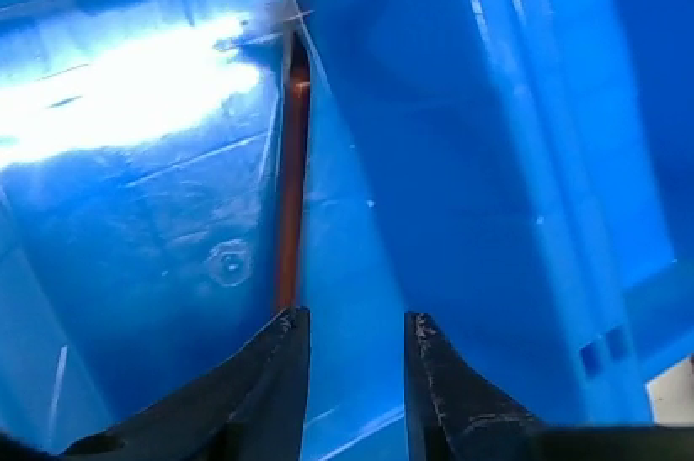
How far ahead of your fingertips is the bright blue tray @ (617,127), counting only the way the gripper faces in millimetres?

Close to 171 millimetres.

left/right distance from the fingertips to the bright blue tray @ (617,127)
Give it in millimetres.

About 121 millimetres to the right.

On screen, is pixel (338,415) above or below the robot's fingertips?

In the image, pixel (338,415) is below the robot's fingertips.

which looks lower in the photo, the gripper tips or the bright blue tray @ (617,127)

The gripper tips are lower in the photo.

